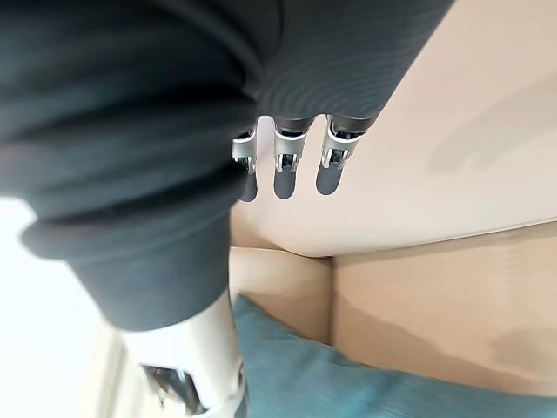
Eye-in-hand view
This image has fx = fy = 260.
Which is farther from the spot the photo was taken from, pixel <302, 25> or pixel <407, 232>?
pixel <407, 232>

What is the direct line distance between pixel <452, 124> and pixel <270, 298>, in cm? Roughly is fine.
46cm

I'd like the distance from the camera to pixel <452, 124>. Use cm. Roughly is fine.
22cm

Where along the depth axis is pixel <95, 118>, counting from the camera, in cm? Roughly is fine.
5cm

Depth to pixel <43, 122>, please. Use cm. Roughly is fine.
4cm

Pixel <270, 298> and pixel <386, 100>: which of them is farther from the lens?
pixel <270, 298>

